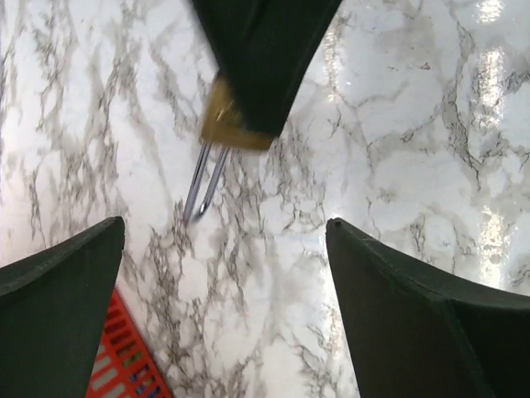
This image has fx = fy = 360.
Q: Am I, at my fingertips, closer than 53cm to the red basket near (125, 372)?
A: yes
